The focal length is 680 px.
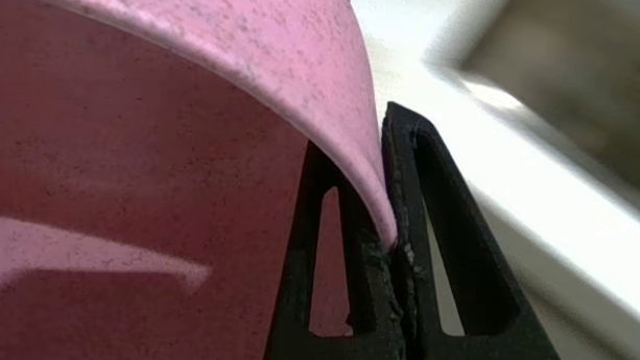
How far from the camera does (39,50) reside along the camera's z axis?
0.556 ft

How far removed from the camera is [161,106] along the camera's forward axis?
0.18 meters

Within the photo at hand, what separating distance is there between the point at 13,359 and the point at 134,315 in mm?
30

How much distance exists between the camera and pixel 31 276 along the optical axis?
7.04 inches

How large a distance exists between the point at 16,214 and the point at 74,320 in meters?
0.03

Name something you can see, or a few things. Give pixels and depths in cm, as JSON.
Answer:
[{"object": "small pink bowl", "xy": [2, 85], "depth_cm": 17.1}]

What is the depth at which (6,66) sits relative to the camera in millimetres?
169

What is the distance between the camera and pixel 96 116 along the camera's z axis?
18.2 centimetres

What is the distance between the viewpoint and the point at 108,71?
175mm

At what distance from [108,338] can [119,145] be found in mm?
51

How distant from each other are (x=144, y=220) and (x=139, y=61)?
0.04m

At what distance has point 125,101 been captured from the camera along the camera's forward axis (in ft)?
0.59

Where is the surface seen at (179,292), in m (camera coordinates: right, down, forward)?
(-0.037, 0.030, 0.181)

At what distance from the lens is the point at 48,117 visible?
179mm

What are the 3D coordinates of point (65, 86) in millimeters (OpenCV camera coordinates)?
(-66, -25, 176)
